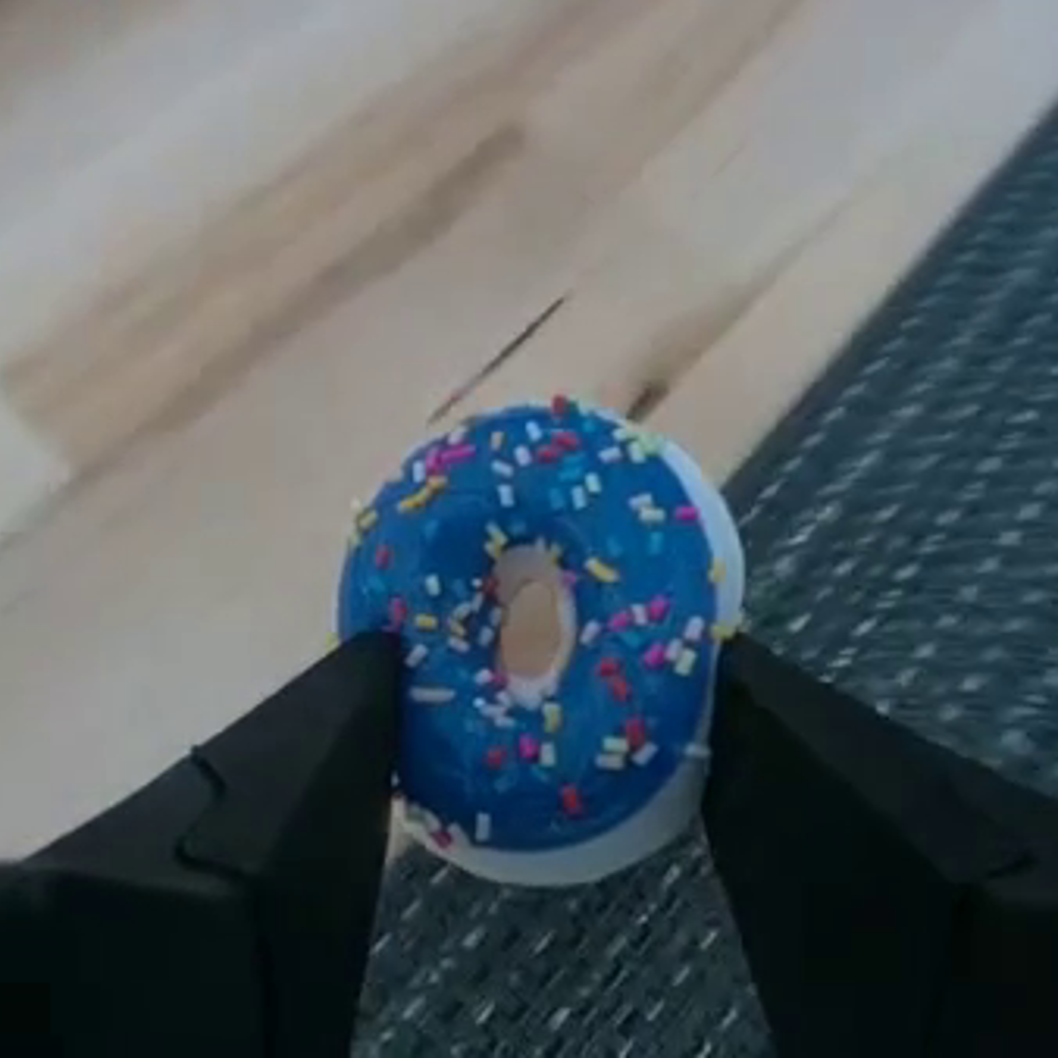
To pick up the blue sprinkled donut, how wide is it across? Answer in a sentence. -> I'd say 3.8 cm.
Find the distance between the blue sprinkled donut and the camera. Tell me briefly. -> Estimated at 10.5 cm.
